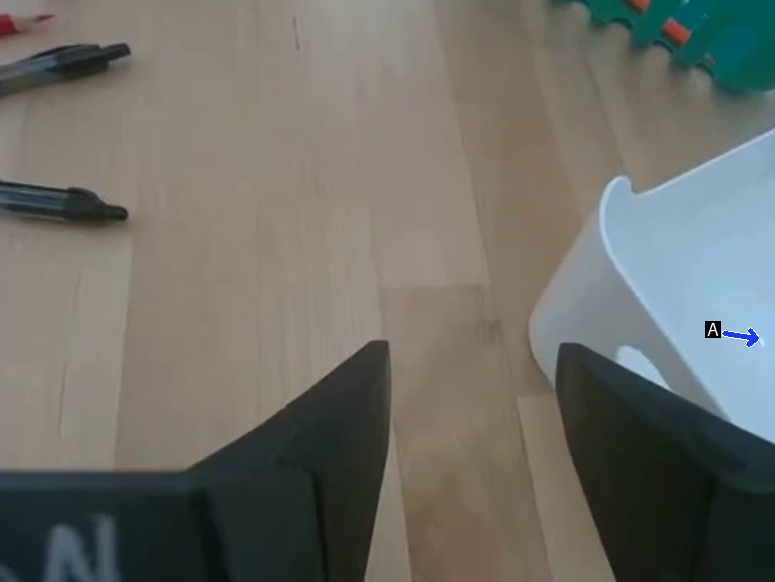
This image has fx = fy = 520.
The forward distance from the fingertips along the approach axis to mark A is 107 mm.
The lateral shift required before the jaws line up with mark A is 135 mm to the right.
